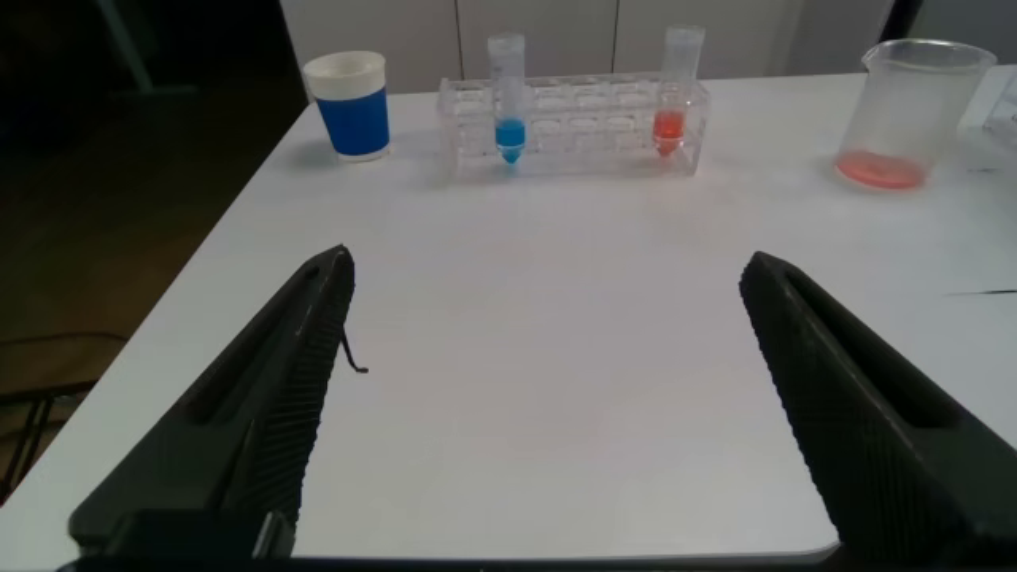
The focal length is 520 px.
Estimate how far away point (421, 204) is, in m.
0.465
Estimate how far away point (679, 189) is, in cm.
46.3
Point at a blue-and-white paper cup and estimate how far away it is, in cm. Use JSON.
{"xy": [344, 73], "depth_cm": 51.3}
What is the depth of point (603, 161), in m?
0.489
